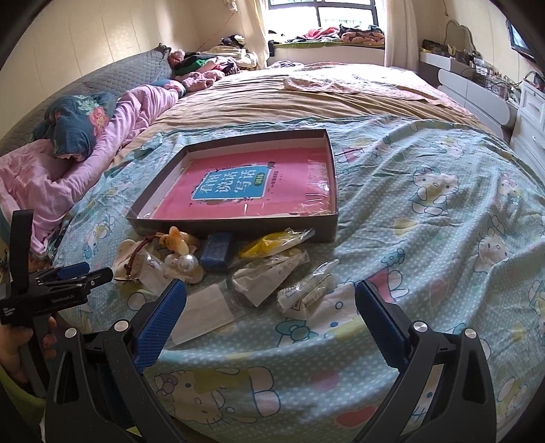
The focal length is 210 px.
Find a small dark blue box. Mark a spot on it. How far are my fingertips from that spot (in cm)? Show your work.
Where the fingertips would meet: at (272, 281), depth ≈ 12.9 cm
Small dark blue box: at (218, 252), depth ≈ 21.9 cm
Forward = object depth - fingertip depth = 21.9 - 12.9 = 9.0 cm
Right of the fingertips ≈ -5.8 cm
Down from the fingertips ≈ -0.6 cm
Distance = sqrt(forward^2 + right^2 + down^2) = sqrt(9.0^2 + (-5.8)^2 + (-0.6)^2) = 10.7 cm
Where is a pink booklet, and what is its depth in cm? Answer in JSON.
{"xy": [238, 191], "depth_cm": 31.4}
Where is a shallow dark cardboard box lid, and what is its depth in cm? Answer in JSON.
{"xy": [235, 223], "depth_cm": 22.5}
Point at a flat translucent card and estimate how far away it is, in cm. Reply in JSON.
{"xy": [204, 315], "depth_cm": 17.7}
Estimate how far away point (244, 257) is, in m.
0.206
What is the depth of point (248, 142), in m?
0.393
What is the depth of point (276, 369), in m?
0.141
